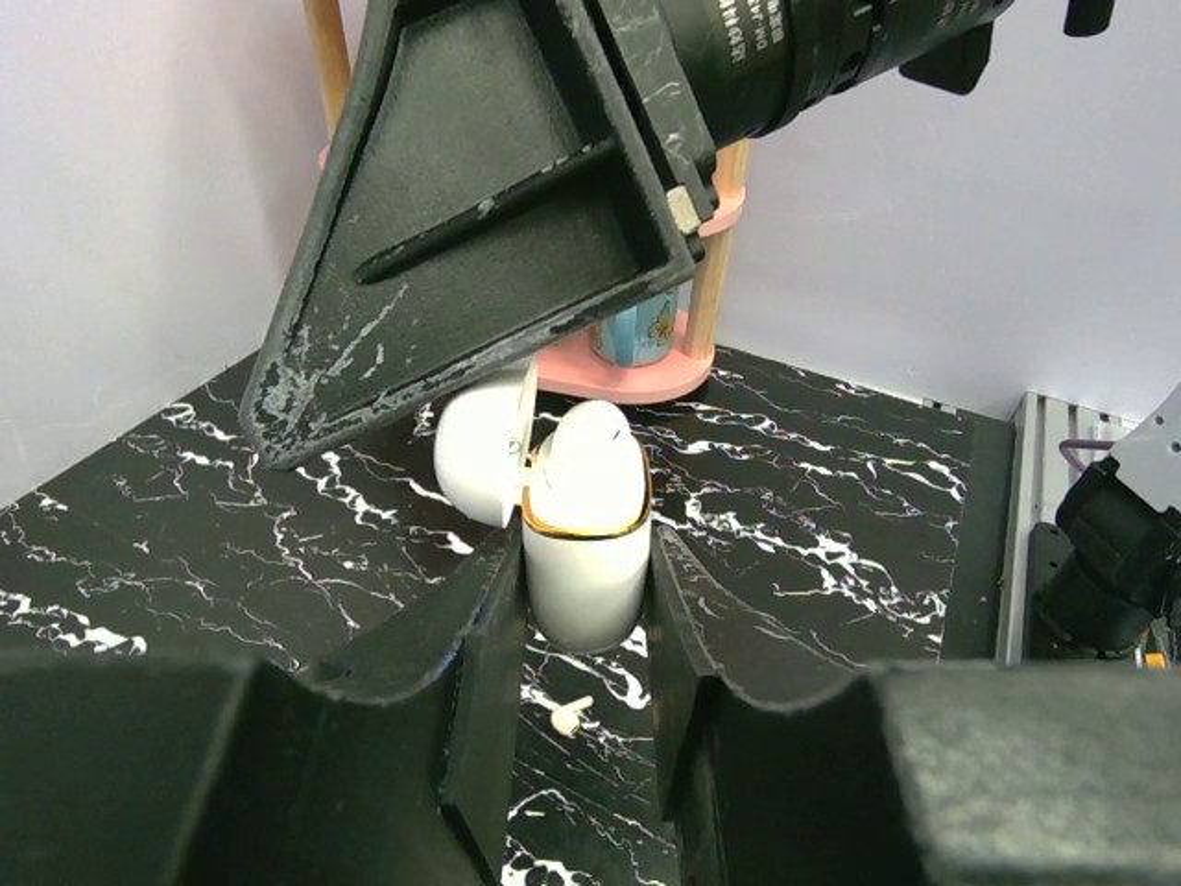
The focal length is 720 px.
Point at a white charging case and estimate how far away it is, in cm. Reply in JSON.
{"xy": [584, 517], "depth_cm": 11.7}
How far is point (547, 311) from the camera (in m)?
0.126
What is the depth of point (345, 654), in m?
0.083
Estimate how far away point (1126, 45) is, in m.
0.579
